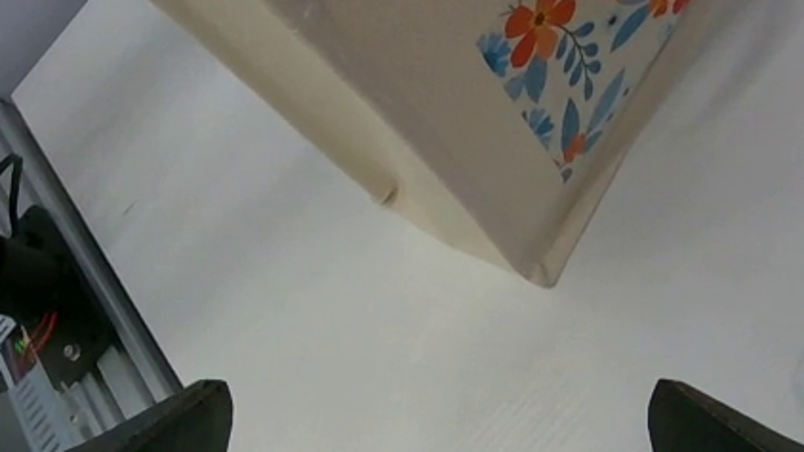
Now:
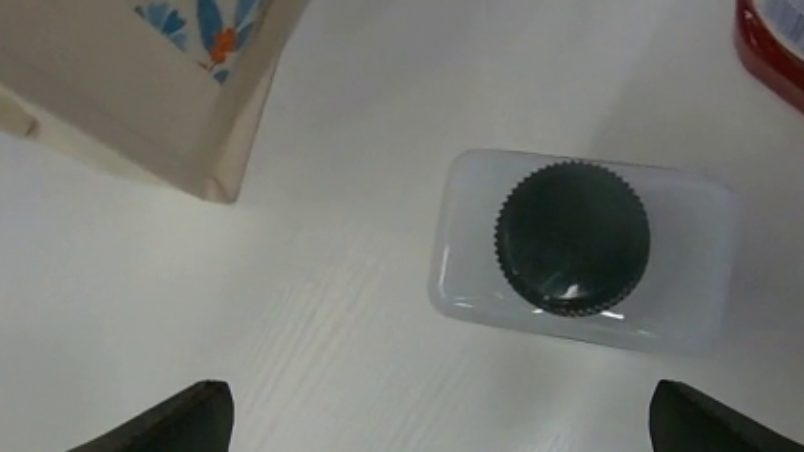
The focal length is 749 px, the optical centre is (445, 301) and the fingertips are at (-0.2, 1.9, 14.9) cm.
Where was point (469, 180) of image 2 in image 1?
out of view
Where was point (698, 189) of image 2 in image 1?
out of view
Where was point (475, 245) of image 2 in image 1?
out of view
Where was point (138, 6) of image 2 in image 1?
[524, 111]
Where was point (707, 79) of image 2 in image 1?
out of view
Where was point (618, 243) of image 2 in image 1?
out of view
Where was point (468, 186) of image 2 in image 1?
out of view
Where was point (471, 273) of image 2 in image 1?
out of view
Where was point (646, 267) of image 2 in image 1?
out of view
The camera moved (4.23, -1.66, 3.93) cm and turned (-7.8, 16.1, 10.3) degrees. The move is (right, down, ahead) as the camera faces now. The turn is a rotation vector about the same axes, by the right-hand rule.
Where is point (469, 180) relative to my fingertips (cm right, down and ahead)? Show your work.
Same point in image 1: out of view, so can't triangulate
Estimated depth: about 19.7 cm
Right of the camera = (x - centre x) * depth / focal length = (469 - 445) * 19.7 / 749 = 0.6 cm
Down from the camera = (y - centre y) * depth / focal length = (180 - 301) * 19.7 / 749 = -3.2 cm
Offset = (right, down, depth) - fingertips = (0.6, -3.2, 19.7) - (-0.2, 1.9, 14.9) = (0.8, -5.1, 4.8) cm
Between the fingers? no
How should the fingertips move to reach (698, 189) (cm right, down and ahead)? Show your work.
Same point in image 1: out of view, so can't triangulate
Estimated depth: about 18.1 cm
Right of the camera = (x - centre x) * depth / focal length = (698 - 445) * 18.1 / 749 = 6.1 cm
Down from the camera = (y - centre y) * depth / focal length = (189 - 301) * 18.1 / 749 = -2.7 cm
Offset = (right, down, depth) - fingertips = (6.1, -2.7, 18.1) - (-0.2, 1.9, 14.9) = (6.3, -4.6, 3.2) cm
Between the fingers? no
